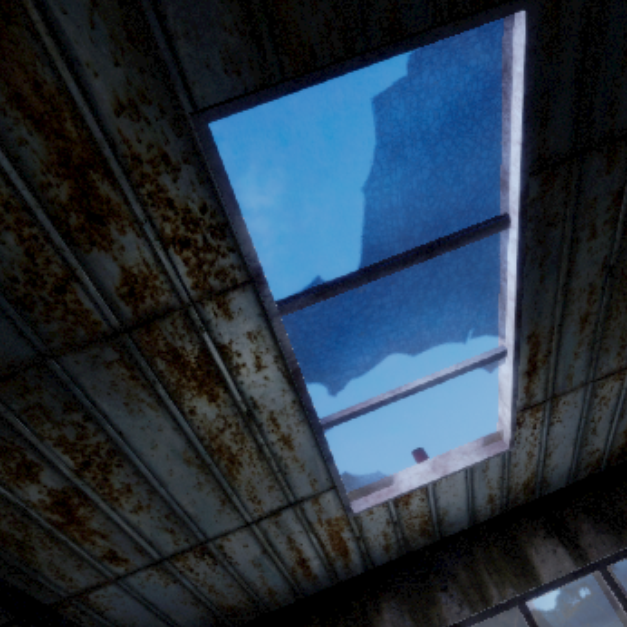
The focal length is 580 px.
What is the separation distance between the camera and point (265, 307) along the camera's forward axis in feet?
13.5

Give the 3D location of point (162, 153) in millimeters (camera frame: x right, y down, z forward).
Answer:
(-800, -828, 3312)

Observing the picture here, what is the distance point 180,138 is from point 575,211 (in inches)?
115

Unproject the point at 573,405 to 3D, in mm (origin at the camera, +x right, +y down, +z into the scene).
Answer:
(2856, 1023, 6124)

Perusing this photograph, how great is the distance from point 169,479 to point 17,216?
2.54 meters

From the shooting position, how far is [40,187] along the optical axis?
3232mm

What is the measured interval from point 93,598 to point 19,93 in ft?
15.8

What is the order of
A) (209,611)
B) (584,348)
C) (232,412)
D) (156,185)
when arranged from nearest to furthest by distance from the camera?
(156,185) → (232,412) → (584,348) → (209,611)

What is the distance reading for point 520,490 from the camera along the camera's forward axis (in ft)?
23.0

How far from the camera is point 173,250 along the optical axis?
144 inches

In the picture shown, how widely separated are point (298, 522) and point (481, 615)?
8.86 ft

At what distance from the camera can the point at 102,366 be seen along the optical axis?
158 inches

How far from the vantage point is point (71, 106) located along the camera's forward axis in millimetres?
3058

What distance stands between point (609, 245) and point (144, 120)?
369 cm

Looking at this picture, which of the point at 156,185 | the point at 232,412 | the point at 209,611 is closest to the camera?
the point at 156,185

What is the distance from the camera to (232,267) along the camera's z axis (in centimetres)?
385

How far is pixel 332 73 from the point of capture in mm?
3291

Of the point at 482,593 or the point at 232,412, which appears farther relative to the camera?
the point at 482,593

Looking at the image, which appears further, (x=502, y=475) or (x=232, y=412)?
(x=502, y=475)

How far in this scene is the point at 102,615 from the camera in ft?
19.3

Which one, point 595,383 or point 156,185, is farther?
point 595,383

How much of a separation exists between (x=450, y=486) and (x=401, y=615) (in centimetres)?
180

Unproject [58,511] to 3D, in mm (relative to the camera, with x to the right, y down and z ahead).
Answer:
(-2101, 1669, 4735)
